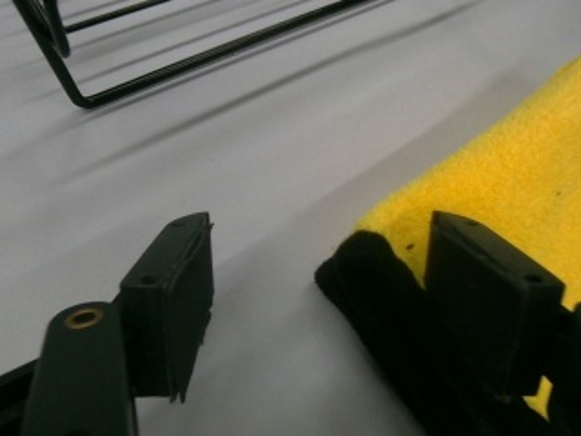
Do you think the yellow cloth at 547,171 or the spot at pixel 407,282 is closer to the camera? The spot at pixel 407,282 is nearer the lens.
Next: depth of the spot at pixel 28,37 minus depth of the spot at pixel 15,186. Roughly 1.1 inches farther from the camera.
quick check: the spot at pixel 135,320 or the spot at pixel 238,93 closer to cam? The spot at pixel 135,320 is closest.
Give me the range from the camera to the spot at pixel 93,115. Its depth is about 5.6 inches.
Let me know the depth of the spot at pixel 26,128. 5.4 inches or so.
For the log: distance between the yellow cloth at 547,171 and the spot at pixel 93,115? It's about 6.0 inches.
